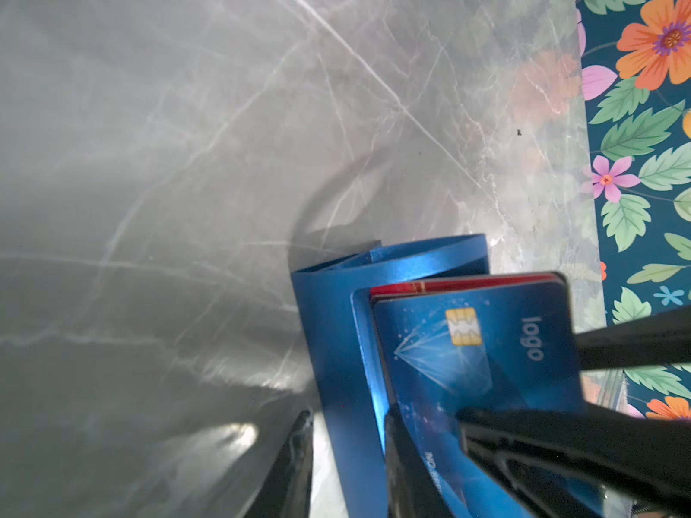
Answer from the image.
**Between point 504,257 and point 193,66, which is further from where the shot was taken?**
Point 504,257.

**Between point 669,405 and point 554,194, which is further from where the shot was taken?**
Point 669,405.

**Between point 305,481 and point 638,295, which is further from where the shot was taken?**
Point 638,295.

